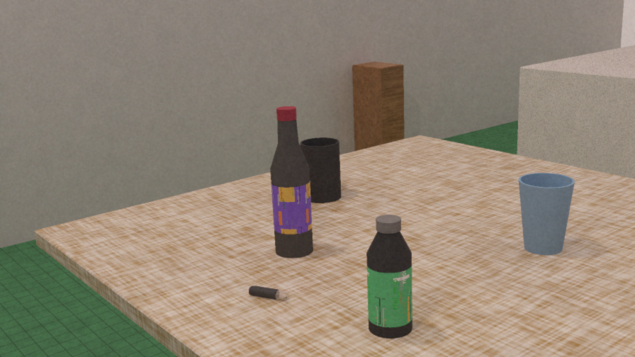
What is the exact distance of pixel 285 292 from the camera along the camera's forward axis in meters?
0.989

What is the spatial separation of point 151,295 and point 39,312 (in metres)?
1.612

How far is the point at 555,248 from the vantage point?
3.607 ft

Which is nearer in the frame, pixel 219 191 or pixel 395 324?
pixel 395 324

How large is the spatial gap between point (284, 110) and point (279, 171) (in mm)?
92

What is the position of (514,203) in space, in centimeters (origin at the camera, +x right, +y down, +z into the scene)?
(36.1, 4.6, 133.8)

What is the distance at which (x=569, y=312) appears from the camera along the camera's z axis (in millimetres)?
922

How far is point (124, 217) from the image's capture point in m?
1.363

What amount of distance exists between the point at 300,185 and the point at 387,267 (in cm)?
29.0

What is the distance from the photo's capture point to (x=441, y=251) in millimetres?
1133

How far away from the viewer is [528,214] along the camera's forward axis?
1.093 meters

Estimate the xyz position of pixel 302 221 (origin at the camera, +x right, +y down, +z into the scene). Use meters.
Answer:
(-0.022, 0.066, 1.123)

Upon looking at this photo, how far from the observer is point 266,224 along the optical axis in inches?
50.80

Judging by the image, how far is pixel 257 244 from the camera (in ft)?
3.935

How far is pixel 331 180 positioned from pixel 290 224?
280mm

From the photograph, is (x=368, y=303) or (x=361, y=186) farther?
(x=361, y=186)

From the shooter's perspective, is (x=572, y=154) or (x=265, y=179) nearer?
(x=265, y=179)
